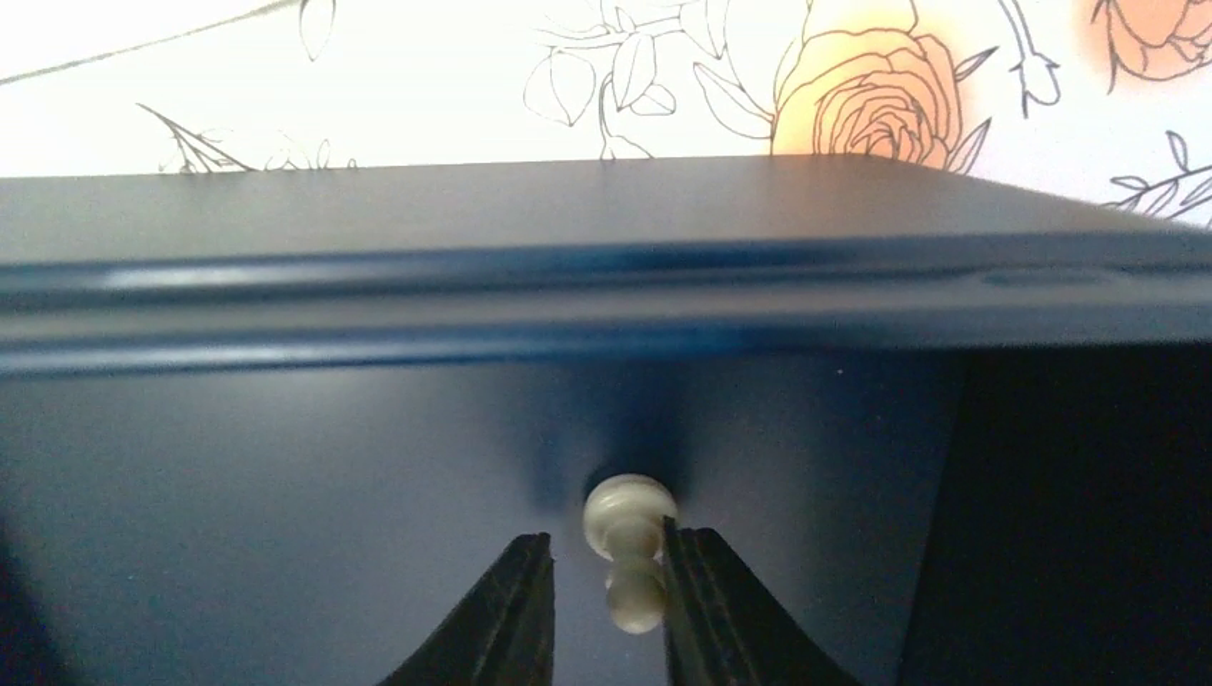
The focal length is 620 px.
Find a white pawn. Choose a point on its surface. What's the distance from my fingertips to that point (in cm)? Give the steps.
Where the fingertips would meet: at (621, 567), depth ~ 9.5 cm
White pawn: at (629, 503), depth ~ 9.7 cm
Ahead = object depth - fingertip depth = 9.7 - 9.5 = 0.2 cm
Right of the fingertips ~ 0.1 cm
Down from the fingertips ~ -0.9 cm
Distance = sqrt(ahead**2 + right**2 + down**2) = sqrt(0.2**2 + 0.1**2 + (-0.9)**2) = 0.9 cm
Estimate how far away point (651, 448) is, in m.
0.099
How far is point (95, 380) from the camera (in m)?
0.092
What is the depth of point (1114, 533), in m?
0.066
